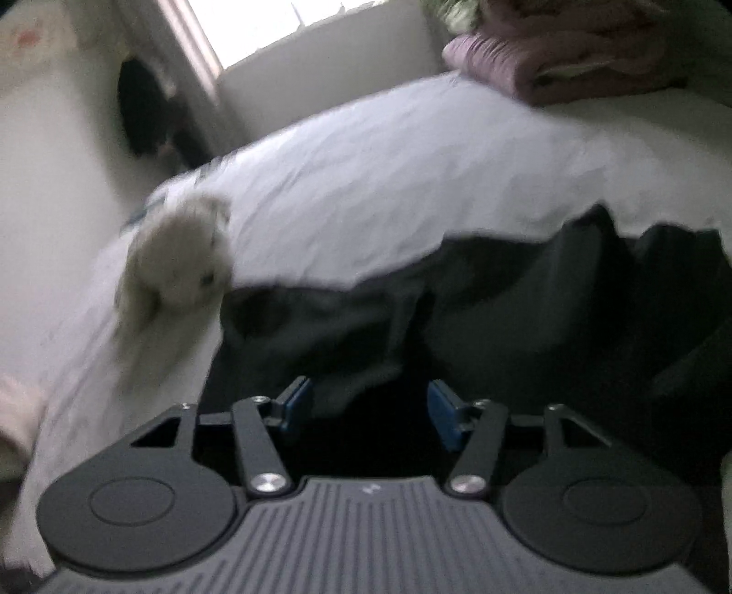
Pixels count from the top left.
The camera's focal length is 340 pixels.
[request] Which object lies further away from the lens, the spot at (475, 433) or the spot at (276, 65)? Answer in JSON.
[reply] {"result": "spot at (276, 65)"}
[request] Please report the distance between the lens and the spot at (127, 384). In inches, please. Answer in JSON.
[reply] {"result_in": 12.6}
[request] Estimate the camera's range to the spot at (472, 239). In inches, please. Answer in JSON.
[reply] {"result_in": 10.6}
